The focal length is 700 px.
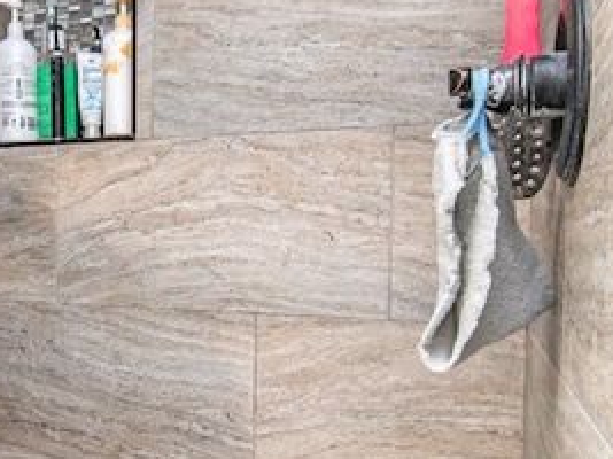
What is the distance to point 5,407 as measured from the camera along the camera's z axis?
1.35m

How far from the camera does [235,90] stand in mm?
1277

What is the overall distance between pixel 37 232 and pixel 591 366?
41.1 inches

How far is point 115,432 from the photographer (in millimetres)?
1309

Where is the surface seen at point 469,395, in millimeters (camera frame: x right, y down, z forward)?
(251, 271, 1197)

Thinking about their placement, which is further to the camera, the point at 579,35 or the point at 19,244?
the point at 19,244

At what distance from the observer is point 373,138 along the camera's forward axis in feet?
4.06

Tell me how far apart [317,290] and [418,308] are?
166mm

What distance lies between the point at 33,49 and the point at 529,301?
43.1 inches

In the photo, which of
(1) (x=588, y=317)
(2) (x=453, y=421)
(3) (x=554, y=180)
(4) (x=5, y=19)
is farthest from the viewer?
(4) (x=5, y=19)

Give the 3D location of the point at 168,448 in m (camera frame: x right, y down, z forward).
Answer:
(-0.26, 0.42, 1.29)

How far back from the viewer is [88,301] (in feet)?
4.33

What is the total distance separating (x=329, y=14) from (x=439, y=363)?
741 millimetres

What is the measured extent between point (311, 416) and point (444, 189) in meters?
0.68

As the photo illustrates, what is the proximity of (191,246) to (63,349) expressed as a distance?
0.34 m

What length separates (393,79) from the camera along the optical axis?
1237mm

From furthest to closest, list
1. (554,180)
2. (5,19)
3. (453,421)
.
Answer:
(5,19)
(453,421)
(554,180)

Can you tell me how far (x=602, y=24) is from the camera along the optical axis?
680 mm

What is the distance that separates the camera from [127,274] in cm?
131

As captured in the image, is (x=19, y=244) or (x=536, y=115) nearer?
(x=536, y=115)

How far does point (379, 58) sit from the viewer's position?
1240 millimetres

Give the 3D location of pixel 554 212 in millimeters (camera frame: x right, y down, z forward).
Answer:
(282, -17, 919)

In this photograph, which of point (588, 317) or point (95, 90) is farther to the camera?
point (95, 90)
